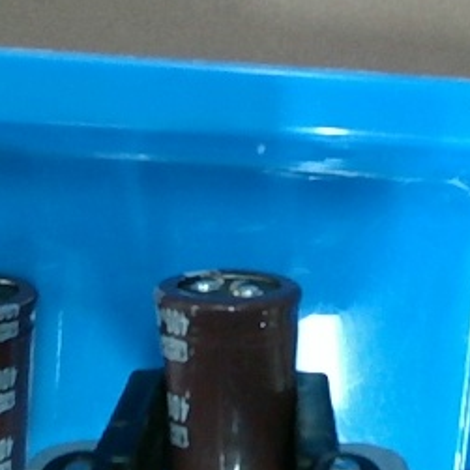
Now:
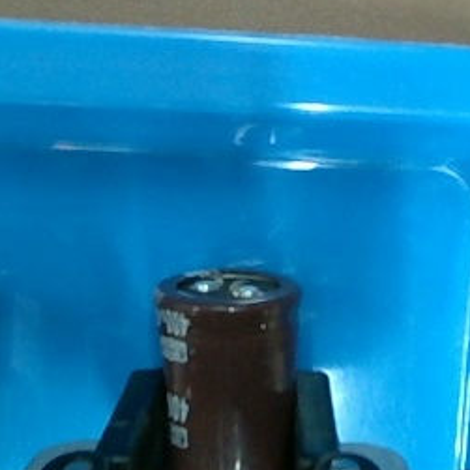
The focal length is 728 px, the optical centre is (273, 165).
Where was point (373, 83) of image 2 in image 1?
[391, 112]
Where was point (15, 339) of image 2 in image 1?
[68, 325]
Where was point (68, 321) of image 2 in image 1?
[114, 310]
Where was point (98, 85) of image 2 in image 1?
[148, 111]
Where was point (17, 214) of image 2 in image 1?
[71, 215]
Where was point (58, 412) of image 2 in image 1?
[104, 390]
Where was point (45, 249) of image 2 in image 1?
[95, 247]
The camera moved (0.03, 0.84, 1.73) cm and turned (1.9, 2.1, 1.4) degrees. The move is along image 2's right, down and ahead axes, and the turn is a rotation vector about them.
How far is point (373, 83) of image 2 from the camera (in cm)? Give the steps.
In image 1: (391, 112)
Lens distortion: small
Without the rotation = (391, 112) rotated by (-1.9, -2.1, -1.4) degrees = (363, 134)
Disparity in y = 134 - 83 = 51 px
Pixels from centre = 134 - 165 = -31 px
Depth = (focal length * move down - pixels from centre * move ahead) / disparity = (728 * 0.84 - (-31) * 1.73) / 51 = (611.52 - (-53.63)) / 51 = 665.15 / 51 = 13.0 cm
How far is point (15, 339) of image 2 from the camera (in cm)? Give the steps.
In image 1: (68, 325)
Lens distortion: small
Without the rotation = (68, 325) rotated by (-1.9, -2.1, -1.4) degrees = (41, 358)
Disparity in x = 41 - 15 = 26 px
Pixels from centre = 41 - 273 = -232 px
Depth = (focal length * move right - pixels from centre * move ahead) / disparity = (728 * 0.03 - (-232) * 1.73) / 26 = (21.84 - (-401.36)) / 26 = 423.2 / 26 = 16.3 cm
